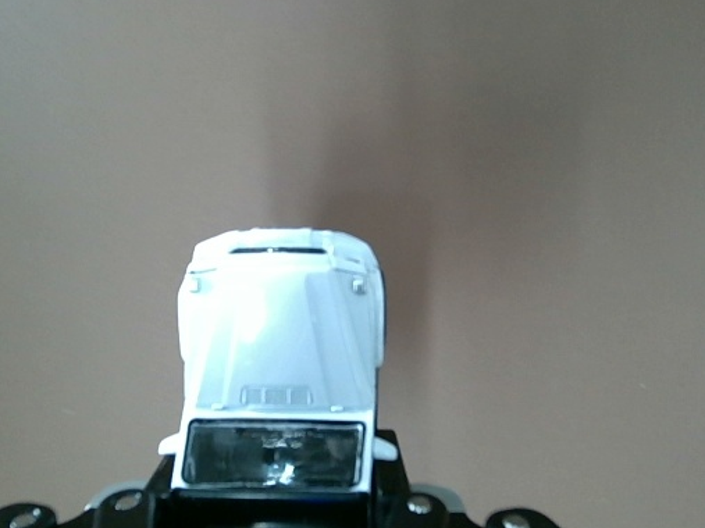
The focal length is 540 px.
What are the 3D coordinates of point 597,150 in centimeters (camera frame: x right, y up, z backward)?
(11.6, 5.4, -25.9)

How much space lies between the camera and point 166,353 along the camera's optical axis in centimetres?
27.9

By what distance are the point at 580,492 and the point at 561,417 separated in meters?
0.043

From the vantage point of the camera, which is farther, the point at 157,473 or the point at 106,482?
the point at 106,482

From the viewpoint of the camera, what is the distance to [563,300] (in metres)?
0.271

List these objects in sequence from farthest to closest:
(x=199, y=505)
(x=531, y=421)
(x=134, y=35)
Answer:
(x=531, y=421), (x=134, y=35), (x=199, y=505)

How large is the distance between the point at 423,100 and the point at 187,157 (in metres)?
0.119

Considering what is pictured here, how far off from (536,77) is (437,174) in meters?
0.063

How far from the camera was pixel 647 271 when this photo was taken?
26.8cm

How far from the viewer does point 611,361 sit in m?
0.275

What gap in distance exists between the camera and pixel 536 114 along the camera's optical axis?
0.844 feet

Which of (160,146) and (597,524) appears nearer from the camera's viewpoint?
(160,146)

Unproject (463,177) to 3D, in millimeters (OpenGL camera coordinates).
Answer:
(53, 42, -262)

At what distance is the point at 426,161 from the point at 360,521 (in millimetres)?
184

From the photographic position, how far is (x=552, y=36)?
25.2cm

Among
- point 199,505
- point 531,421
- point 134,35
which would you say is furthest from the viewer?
point 531,421

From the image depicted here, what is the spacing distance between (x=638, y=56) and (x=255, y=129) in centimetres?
18.2

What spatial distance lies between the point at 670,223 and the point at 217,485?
0.804 feet

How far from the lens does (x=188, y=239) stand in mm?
270

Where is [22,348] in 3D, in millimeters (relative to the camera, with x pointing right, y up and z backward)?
(-178, -46, -280)

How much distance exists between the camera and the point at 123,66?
0.843ft

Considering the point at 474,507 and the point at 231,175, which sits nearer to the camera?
the point at 231,175

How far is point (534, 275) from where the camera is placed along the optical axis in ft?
0.883
